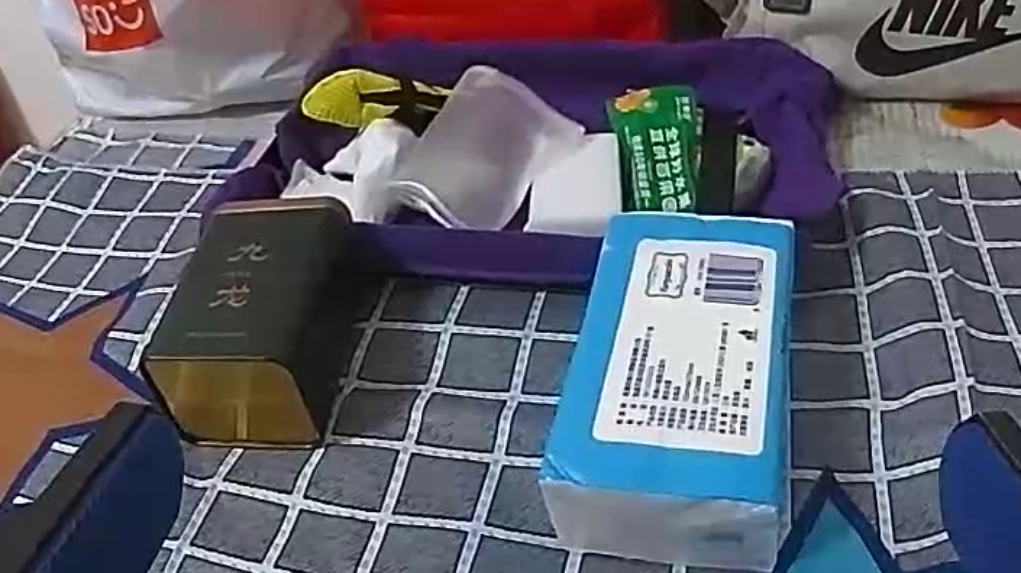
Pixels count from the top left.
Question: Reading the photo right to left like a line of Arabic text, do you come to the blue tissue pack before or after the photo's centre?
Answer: Before

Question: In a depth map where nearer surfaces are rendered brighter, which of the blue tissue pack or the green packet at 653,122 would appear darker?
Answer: The green packet

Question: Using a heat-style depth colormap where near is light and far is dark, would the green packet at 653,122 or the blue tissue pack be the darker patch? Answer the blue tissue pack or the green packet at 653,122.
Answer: The green packet

